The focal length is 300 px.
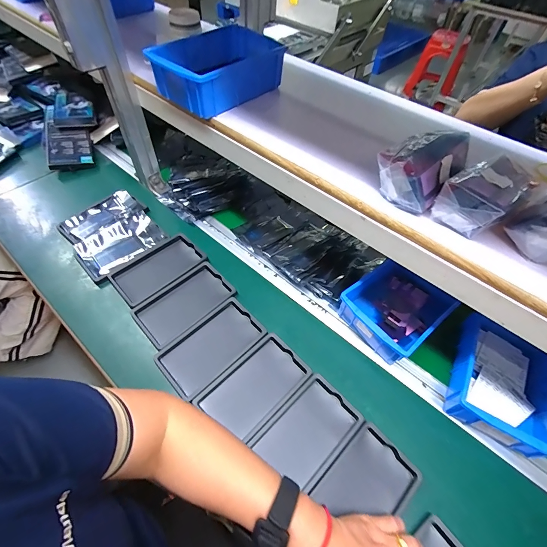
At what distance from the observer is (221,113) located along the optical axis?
18.68 inches

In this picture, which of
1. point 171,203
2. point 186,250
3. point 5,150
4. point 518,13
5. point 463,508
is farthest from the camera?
point 518,13

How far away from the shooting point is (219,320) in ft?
1.67

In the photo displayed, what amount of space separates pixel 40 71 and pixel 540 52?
4.252 feet

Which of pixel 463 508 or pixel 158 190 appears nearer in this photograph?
pixel 463 508

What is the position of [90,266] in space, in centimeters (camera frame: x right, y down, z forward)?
(-34.5, -1.3, 57.0)

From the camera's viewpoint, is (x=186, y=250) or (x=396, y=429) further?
(x=186, y=250)

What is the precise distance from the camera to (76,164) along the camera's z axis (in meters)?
0.71

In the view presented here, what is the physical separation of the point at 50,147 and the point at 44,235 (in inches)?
9.74

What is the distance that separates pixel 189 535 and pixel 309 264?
1.512 ft

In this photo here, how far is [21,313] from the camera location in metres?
1.01

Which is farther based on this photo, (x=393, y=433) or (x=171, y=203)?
(x=171, y=203)

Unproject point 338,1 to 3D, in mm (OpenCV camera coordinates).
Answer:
(258, -1082, 1201)

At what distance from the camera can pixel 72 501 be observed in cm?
21.9

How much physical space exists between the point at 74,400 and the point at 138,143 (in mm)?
579

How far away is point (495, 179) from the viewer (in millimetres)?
326

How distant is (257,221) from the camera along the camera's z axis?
655mm

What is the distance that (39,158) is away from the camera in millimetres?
719

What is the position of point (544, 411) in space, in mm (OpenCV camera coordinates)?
(385, 196, 430)

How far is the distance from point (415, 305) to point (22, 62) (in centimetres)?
123.3

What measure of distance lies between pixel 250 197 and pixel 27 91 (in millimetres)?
756

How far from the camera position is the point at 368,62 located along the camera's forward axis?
5.276 feet

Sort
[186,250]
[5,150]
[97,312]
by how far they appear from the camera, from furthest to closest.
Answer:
[5,150]
[186,250]
[97,312]
